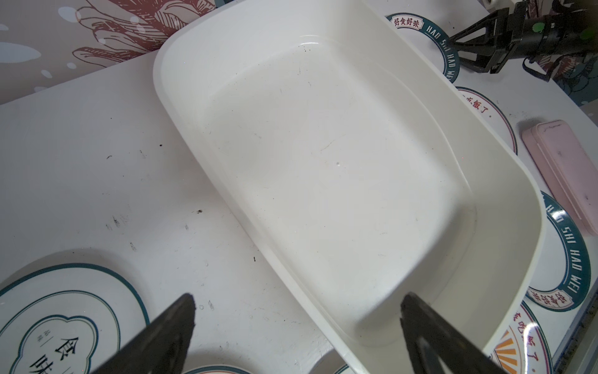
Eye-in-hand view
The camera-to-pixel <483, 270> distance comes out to 27.1 cm.
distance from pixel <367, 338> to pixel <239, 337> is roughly 15.7 cm
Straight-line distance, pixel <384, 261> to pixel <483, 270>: 11.9 cm.
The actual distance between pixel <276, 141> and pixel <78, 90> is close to 29.2 cm.
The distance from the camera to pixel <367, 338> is 26.3 cm.
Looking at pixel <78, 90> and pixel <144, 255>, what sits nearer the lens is pixel <144, 255>.
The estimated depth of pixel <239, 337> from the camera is 25.1 cm.
